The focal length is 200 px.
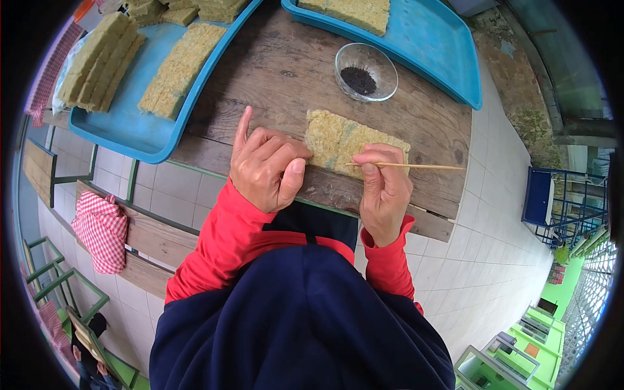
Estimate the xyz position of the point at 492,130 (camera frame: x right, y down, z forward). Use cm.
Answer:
(184.6, -70.9, 139.8)

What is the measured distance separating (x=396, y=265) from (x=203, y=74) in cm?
34.9

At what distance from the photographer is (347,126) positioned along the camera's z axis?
243 mm

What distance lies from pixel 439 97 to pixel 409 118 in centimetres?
10.3

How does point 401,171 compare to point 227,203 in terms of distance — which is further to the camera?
point 227,203

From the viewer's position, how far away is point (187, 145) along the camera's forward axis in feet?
0.698

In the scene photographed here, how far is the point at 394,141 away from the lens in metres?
0.261

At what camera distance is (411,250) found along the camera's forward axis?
1208 mm

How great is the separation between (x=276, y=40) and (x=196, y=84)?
14.3cm

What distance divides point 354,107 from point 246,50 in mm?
183

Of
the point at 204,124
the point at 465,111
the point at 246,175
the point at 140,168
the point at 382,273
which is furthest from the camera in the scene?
the point at 140,168

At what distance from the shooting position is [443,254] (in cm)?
130.8

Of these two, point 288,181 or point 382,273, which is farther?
point 382,273

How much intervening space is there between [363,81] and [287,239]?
1.042ft

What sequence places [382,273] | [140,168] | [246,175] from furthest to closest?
[140,168]
[382,273]
[246,175]

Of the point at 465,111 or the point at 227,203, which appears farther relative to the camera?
the point at 465,111

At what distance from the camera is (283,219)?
1.418ft

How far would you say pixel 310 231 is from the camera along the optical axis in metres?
0.441

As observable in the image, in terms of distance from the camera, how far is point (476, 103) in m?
0.270

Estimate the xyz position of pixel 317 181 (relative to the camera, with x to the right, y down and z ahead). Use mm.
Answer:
(0, -21, 261)

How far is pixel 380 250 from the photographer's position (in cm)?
24.5

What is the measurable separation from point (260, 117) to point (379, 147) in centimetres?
15.3

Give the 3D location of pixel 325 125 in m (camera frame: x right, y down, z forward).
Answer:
(0.010, -0.089, 0.236)
